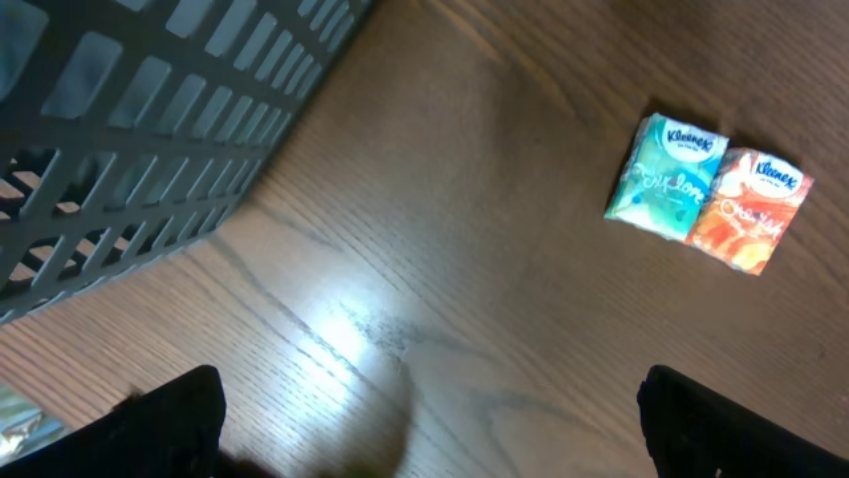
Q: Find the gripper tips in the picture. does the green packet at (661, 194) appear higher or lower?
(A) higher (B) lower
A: A
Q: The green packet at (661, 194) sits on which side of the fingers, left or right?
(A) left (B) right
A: B
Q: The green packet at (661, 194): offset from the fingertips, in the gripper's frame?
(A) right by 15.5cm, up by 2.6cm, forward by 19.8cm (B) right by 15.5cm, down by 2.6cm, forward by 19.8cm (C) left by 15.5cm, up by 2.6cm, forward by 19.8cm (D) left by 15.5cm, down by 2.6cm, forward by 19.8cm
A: B
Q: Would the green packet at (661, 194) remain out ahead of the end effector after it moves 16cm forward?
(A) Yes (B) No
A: A
